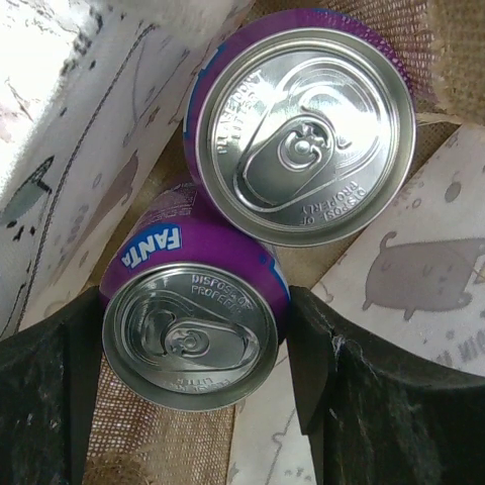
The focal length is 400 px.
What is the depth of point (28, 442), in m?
0.078
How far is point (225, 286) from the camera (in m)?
0.114
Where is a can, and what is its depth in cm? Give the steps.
Pixel: (300, 126)
Endpoints: (216, 206), (389, 47)
Size in pixels = √((389 − 216)² + (206 − 47)²) = 235 px
Actual size ≈ 5.5 cm
Depth = focal length × actual size / size in pixels = 400 × 5.5 / 235 = 9.4 cm
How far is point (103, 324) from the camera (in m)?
0.117
